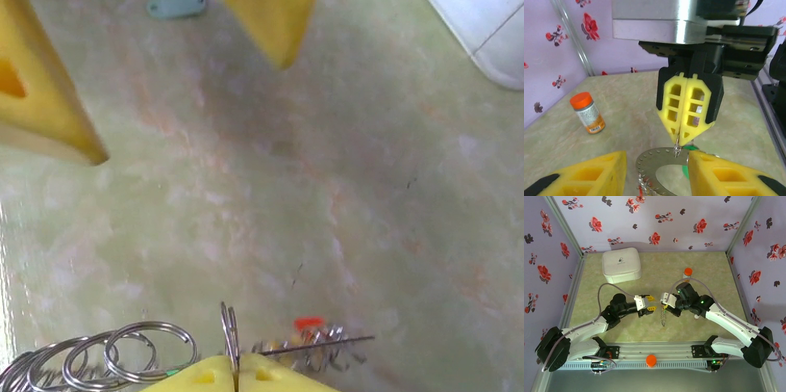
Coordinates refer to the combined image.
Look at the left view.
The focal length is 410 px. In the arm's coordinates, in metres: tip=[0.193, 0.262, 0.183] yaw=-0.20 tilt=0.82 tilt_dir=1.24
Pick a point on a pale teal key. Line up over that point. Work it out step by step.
Pale teal key: pixel (175, 5)
Spot straight below the gripper: (197, 378)
Error right in the image ≈ -0.021 m
Error up in the image ≈ 0.290 m
Image right, in the arm's axes = (cos(yaw), sin(yaw)) = (cos(-0.20), sin(-0.20)) = (0.980, -0.199)
Image up, in the arm's axes = (-sin(yaw), cos(yaw)) = (0.199, 0.980)
Move = error right * image right + error up * image up = -0.021 * (0.980, -0.199) + 0.290 * (0.199, 0.980) = (0.037, 0.288) m
New position = tip + move = (0.193, 0.262) + (0.037, 0.288) = (0.230, 0.550) m
Distance to move = sqrt(0.037^2 + 0.288^2) = 0.290 m
Lined up already (within 0.02 m)? 0.290 >= 0.02, so no
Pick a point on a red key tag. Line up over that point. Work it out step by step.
Red key tag: pixel (308, 322)
Spot straight below the gripper: (197, 378)
Error right in the image ≈ 0.073 m
Error up in the image ≈ 0.033 m
Image right, in the arm's axes = (cos(yaw), sin(yaw)) = (cos(-0.20), sin(-0.20)) = (0.980, -0.199)
Image up, in the arm's axes = (-sin(yaw), cos(yaw)) = (0.199, 0.980)
Move = error right * image right + error up * image up = 0.073 * (0.980, -0.199) + 0.033 * (0.199, 0.980) = (0.078, 0.018) m
New position = tip + move = (0.193, 0.262) + (0.078, 0.018) = (0.271, 0.280) m
Distance to move = sqrt(0.078^2 + 0.018^2) = 0.080 m
Lined up already (within 0.02 m)? 0.080 >= 0.02, so no
